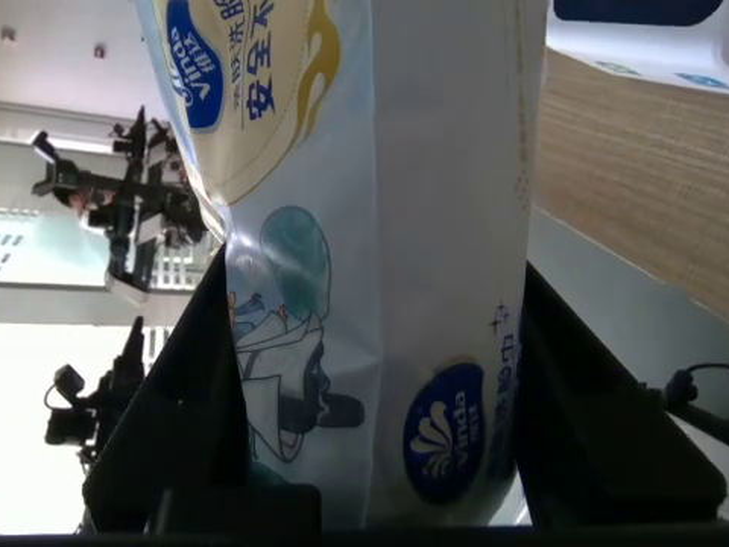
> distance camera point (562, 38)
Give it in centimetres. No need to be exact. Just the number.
25
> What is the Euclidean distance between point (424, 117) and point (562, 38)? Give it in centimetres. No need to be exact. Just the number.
21
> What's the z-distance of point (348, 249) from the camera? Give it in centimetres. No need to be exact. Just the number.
8
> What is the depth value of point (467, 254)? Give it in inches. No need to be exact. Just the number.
3
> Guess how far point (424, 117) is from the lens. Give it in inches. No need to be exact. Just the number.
3
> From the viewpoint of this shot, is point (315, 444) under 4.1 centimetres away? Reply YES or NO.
NO
